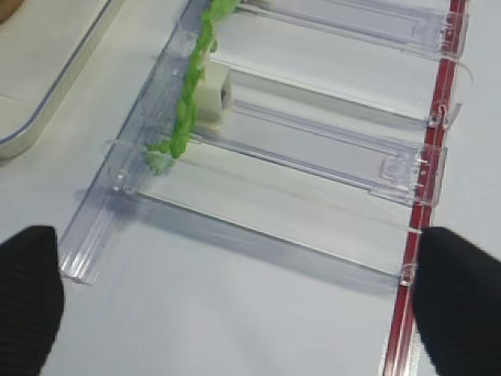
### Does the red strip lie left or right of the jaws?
right

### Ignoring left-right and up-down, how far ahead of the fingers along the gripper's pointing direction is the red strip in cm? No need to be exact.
10

